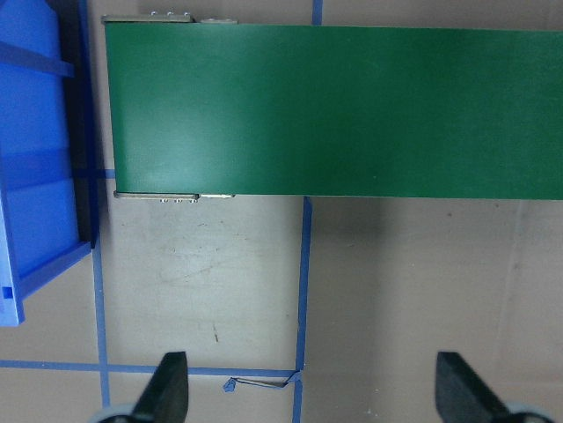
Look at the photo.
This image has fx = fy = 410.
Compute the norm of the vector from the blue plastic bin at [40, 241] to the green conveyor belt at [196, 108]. 0.192 meters
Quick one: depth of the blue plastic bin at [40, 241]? 0.381 meters
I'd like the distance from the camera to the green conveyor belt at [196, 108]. 0.368 meters
